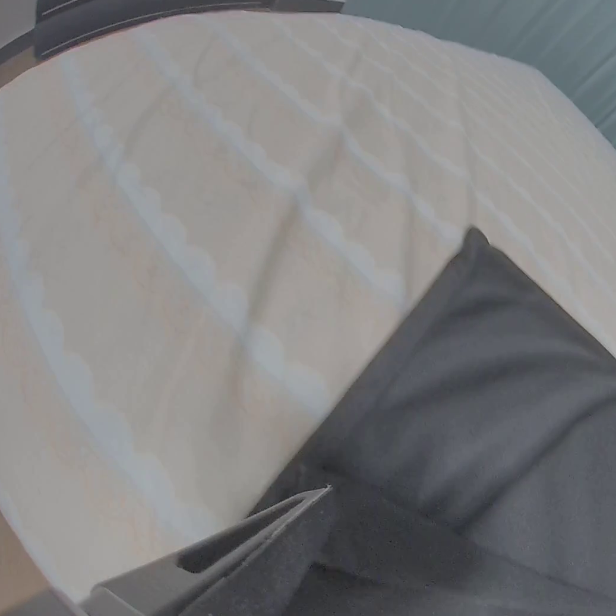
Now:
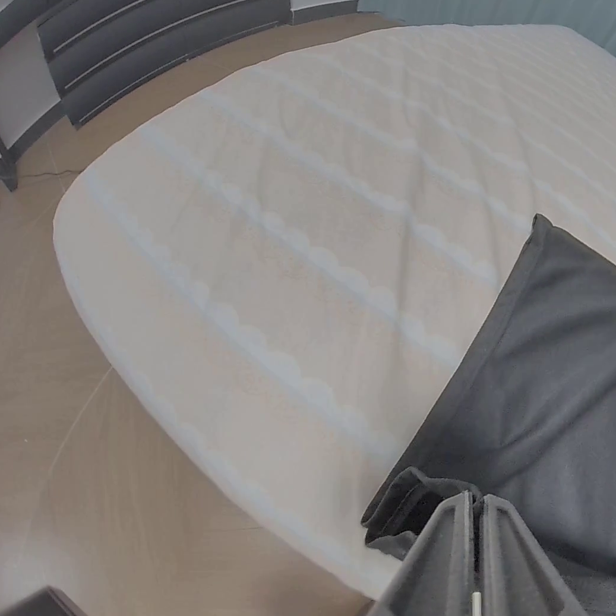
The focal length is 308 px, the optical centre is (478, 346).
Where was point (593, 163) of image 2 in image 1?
[541, 190]
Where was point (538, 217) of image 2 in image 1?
[473, 230]
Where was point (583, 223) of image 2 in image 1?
[524, 248]
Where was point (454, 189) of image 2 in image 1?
[372, 177]
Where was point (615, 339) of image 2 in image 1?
[550, 392]
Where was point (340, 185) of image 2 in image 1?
[228, 145]
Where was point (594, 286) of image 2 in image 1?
[529, 323]
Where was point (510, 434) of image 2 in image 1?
[395, 525]
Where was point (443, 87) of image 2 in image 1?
[393, 78]
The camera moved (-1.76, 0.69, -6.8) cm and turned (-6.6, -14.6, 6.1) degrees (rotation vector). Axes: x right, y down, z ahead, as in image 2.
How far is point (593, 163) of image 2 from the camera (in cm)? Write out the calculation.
Match in image 1: (541, 190)
Lens distortion: too large to triangulate
Estimated depth: about 37.7 cm
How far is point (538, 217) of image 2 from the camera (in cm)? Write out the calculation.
Match in image 1: (473, 230)
Lens distortion: too large to triangulate
Estimated depth: about 27.8 cm
